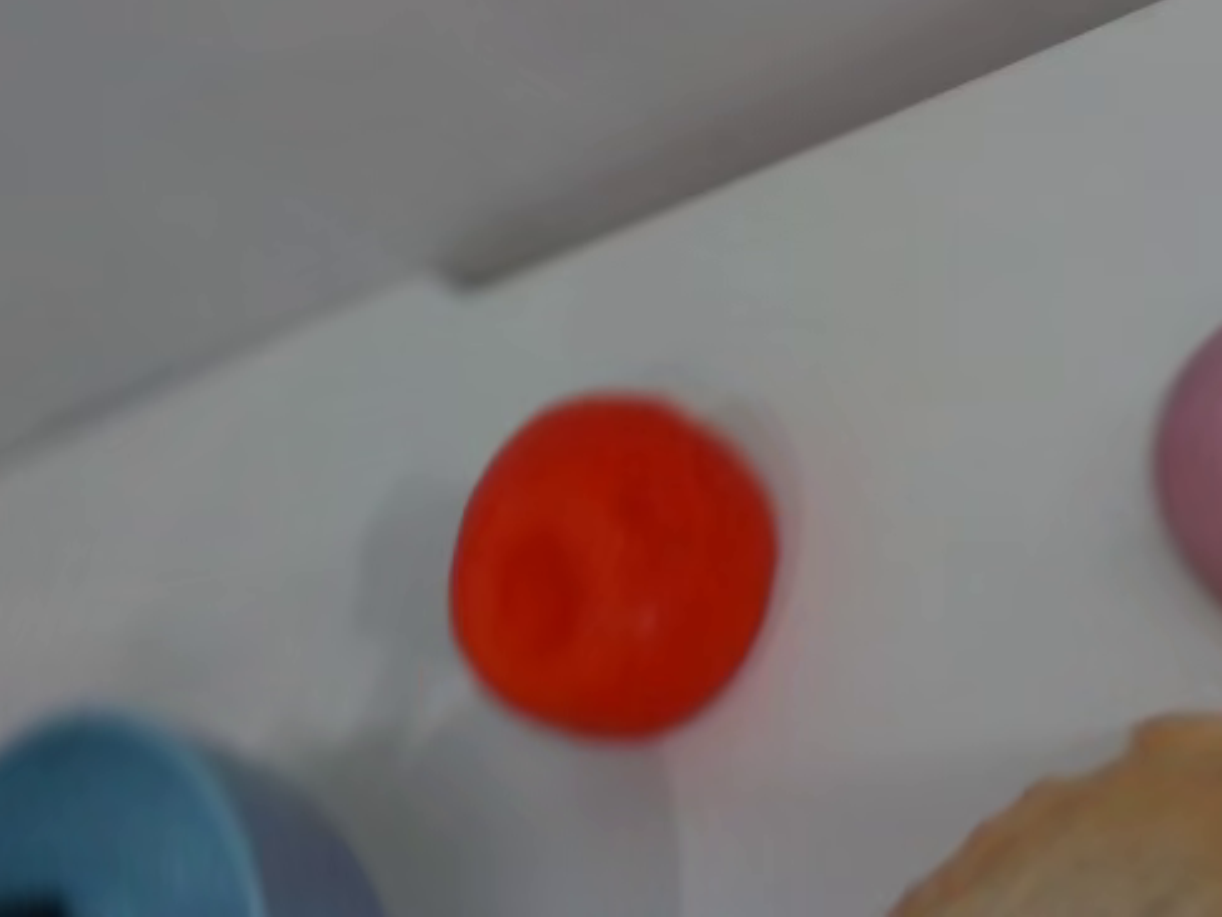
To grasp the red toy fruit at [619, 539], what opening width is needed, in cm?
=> 8.0 centimeters.
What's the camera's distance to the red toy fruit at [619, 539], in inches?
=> 14.3 inches.
